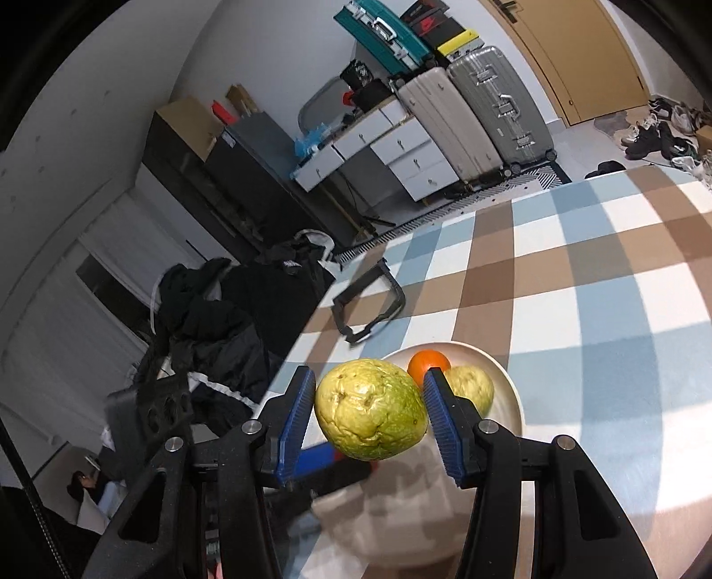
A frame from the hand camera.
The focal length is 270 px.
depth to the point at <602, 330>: 0.16 meters
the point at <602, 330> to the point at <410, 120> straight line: 1.57 meters
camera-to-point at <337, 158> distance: 1.59 meters
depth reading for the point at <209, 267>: 0.81 meters
